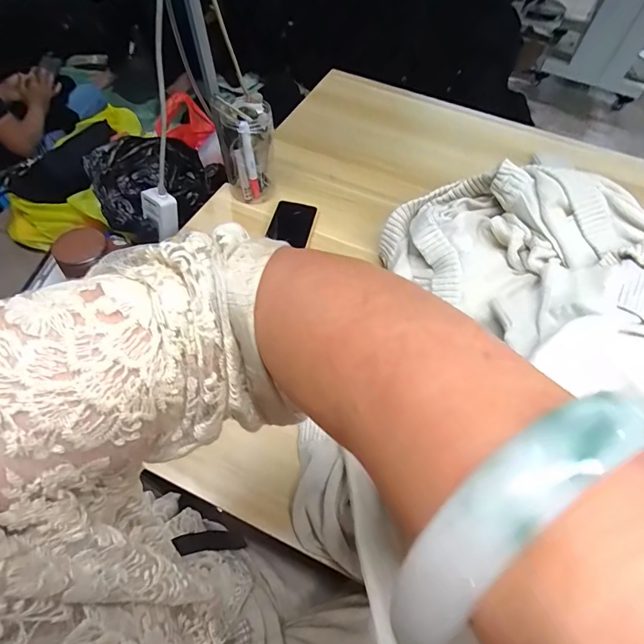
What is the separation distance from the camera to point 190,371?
0.174 m

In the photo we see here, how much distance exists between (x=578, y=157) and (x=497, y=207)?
0.463m

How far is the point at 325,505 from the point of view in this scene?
41.7cm

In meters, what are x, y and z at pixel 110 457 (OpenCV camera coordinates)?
(-0.092, 0.059, 0.172)

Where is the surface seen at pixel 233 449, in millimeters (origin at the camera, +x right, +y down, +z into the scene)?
(-106, 152, 473)

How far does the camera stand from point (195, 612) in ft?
0.942

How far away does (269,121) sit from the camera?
0.642 meters

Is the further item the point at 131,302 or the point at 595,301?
the point at 595,301

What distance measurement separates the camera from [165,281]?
17.5 centimetres

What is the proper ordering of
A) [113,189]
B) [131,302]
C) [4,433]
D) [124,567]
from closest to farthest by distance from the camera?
1. [4,433]
2. [131,302]
3. [124,567]
4. [113,189]

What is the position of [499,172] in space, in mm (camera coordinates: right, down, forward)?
(252, -212, 563)

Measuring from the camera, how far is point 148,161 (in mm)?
735

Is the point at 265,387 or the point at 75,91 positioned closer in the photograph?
the point at 265,387

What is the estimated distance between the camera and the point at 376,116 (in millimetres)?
995

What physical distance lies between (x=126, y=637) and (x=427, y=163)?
0.939 m

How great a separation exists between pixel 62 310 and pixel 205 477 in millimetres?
360

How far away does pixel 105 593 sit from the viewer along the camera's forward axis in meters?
0.189

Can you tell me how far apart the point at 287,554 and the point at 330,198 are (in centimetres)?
61.8

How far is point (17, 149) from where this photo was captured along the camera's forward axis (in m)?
1.224

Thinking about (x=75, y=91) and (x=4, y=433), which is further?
(x=75, y=91)

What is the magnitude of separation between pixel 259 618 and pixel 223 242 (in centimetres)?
43.7

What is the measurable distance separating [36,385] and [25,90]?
1.836 metres

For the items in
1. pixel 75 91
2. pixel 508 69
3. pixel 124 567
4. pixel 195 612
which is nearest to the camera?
pixel 124 567
